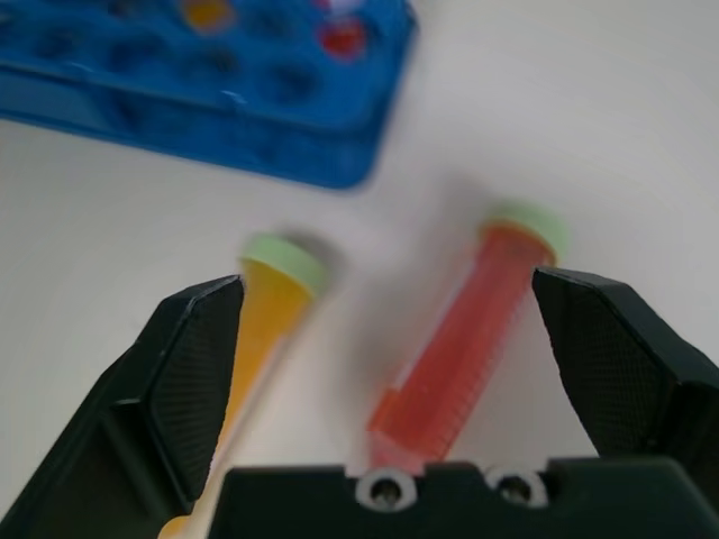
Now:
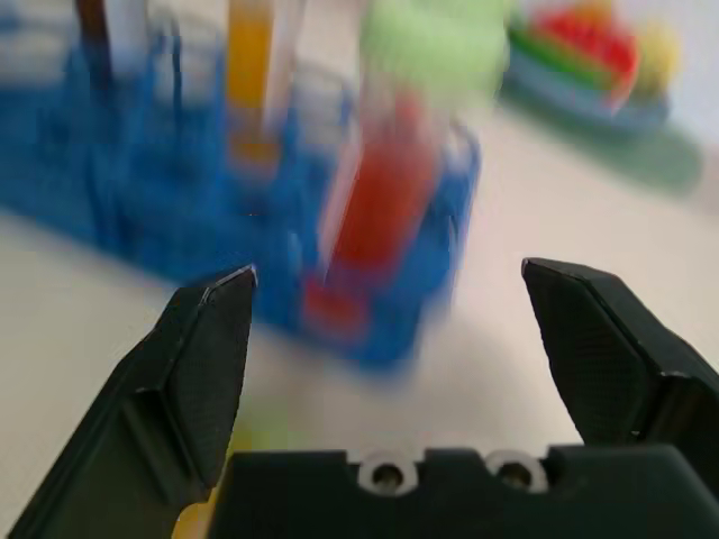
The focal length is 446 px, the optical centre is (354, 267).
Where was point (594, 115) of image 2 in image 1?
out of view
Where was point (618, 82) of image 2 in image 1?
out of view
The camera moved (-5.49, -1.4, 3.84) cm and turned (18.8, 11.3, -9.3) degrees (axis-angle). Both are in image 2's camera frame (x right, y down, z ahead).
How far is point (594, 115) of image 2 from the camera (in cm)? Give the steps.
Match in image 1: out of view, so can't triangulate
Estimated depth ≈ 38.9 cm
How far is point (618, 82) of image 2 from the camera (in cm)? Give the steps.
Match in image 1: out of view, so can't triangulate
Estimated depth ≈ 39.6 cm
